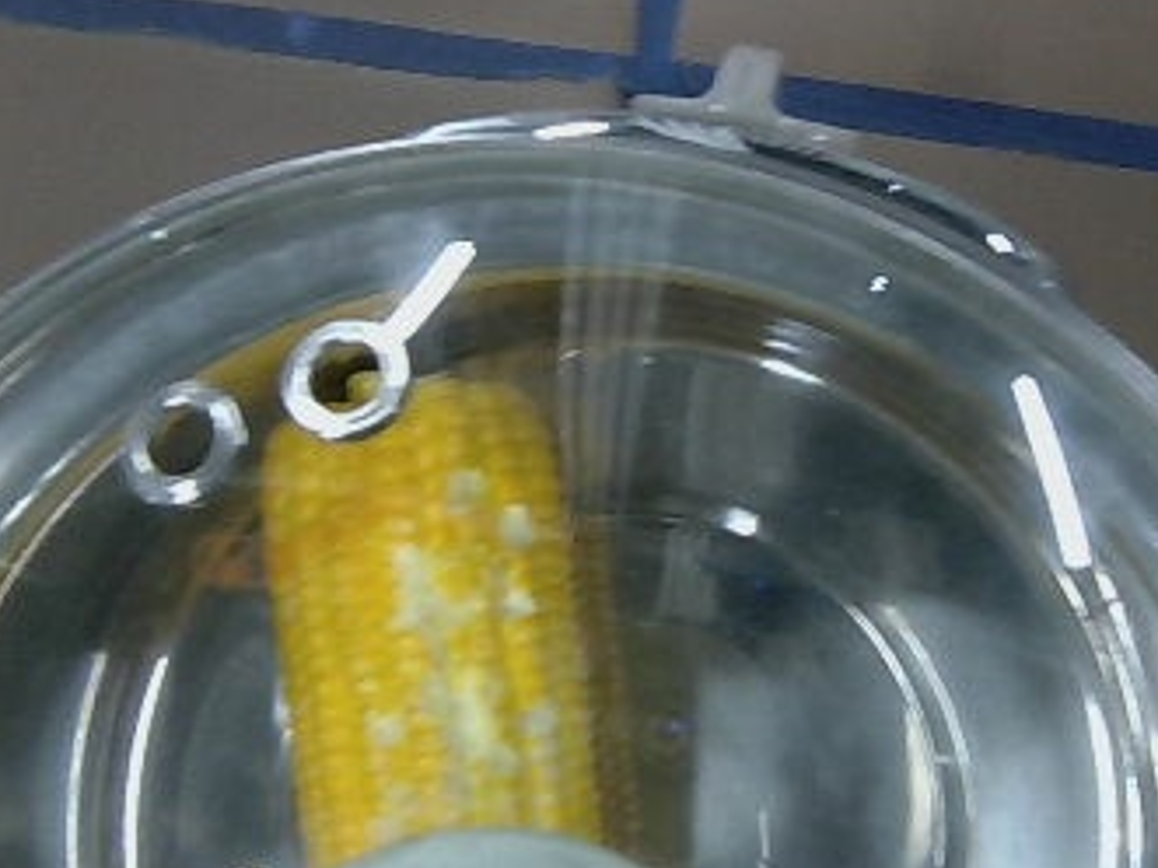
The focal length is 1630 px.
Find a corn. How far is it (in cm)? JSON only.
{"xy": [418, 540], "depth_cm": 26.3}
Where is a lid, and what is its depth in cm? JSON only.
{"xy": [652, 488], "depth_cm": 31.1}
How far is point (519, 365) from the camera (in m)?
0.266
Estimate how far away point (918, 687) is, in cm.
31.7
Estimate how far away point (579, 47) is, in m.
0.358
